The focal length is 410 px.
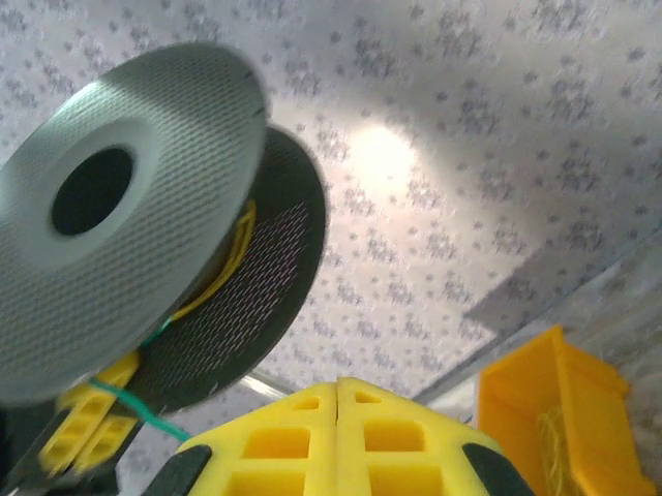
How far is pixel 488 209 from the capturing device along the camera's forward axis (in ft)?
1.650

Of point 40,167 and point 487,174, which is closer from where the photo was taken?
point 40,167

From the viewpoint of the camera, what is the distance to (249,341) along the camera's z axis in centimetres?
20.2

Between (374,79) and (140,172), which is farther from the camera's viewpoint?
(374,79)

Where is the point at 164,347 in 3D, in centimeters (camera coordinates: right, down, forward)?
(-8.8, 5.2, 21.2)

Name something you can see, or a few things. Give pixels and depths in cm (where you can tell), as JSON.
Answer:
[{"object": "thin green cable", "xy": [148, 415]}, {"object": "yellow bin", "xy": [558, 412]}, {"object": "spool", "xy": [123, 208], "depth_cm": 18.0}]

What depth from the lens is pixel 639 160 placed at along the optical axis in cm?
41.7

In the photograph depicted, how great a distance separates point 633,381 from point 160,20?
2.068ft

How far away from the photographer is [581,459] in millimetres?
294

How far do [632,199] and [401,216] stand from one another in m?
0.261

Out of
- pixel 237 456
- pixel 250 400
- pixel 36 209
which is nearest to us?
pixel 237 456

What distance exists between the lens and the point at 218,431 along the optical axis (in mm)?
70

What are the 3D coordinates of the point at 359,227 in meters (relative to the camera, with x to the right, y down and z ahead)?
(0.039, -0.030, 0.579)

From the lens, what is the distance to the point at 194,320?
0.701ft

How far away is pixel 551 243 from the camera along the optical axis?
0.506 m

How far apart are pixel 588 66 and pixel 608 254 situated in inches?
9.22

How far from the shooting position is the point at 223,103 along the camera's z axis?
0.608ft

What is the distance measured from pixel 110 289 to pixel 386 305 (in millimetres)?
542
